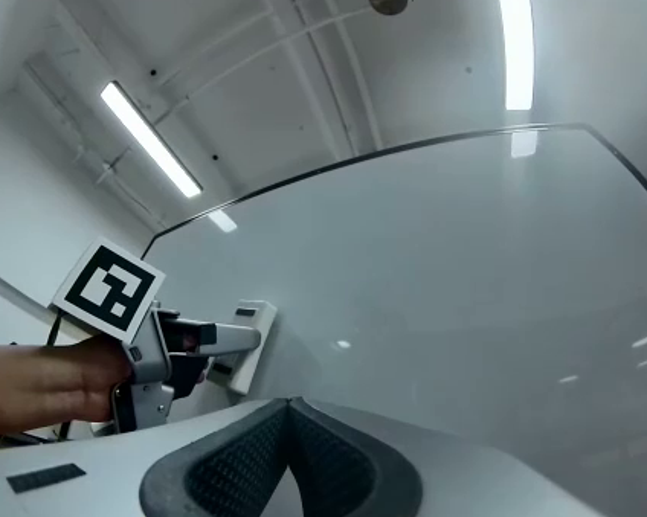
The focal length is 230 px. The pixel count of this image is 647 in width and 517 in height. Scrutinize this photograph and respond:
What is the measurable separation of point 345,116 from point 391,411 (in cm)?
227.1

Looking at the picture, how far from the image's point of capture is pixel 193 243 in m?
0.546

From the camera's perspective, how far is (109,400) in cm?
11.7

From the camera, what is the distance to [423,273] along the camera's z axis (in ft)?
0.852

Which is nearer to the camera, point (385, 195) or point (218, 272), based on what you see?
point (385, 195)

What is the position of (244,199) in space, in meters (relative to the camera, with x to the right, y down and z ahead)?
(-0.200, -0.156, 0.568)

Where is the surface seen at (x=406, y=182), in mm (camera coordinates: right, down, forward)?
(137, -126, 370)

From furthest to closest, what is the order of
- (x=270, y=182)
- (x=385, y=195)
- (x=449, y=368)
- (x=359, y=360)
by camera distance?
1. (x=270, y=182)
2. (x=385, y=195)
3. (x=359, y=360)
4. (x=449, y=368)

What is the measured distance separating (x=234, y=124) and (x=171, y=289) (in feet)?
7.357

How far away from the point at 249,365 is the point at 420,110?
255.6 cm

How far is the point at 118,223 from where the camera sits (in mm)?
2262

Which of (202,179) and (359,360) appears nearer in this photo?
(359,360)

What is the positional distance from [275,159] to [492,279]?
2576mm

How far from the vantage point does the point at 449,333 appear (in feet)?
0.683

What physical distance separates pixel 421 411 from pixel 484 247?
0.636 feet

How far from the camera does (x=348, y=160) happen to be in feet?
1.583

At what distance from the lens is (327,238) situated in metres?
0.358

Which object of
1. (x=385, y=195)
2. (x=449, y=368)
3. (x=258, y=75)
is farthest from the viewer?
(x=258, y=75)

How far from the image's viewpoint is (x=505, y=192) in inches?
11.12

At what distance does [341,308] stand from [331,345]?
46 millimetres

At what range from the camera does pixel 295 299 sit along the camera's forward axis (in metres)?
0.306

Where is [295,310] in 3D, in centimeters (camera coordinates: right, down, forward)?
(-3.7, 6.8, 29.5)
